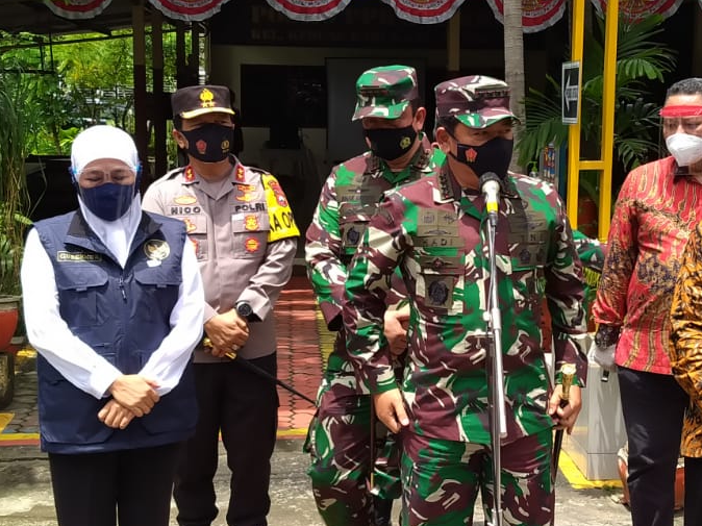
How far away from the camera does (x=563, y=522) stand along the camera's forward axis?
5.44m

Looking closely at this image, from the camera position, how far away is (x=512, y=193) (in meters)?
3.58

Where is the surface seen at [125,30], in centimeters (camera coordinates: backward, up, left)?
(-1805, 347, 335)

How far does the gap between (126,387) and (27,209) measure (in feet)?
18.8

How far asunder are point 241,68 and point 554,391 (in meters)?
10.4

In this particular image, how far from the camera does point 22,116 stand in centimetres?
852

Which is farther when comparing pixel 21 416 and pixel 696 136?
pixel 21 416

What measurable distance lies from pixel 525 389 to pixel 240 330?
51.2 inches

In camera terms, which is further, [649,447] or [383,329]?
[649,447]

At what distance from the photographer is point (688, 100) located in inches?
179

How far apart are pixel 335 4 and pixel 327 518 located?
6427 mm

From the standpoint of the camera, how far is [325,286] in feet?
13.9

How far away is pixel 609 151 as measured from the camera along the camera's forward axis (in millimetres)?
6332

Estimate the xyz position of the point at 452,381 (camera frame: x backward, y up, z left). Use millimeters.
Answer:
(-3490, -352, -301)

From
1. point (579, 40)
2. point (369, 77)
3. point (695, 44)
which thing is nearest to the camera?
point (369, 77)

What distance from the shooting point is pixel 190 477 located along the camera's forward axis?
4.64 metres

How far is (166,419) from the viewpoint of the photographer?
3.78 meters

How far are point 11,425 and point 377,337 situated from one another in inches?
167

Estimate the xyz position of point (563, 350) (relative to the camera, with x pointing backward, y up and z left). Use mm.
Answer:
(-3736, -279, -680)

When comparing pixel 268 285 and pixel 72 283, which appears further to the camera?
pixel 268 285

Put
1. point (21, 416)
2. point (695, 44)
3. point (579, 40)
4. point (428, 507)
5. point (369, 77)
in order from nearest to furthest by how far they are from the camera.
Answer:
1. point (428, 507)
2. point (369, 77)
3. point (579, 40)
4. point (21, 416)
5. point (695, 44)

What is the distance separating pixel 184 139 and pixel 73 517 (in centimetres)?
150

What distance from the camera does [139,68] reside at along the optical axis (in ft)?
39.4
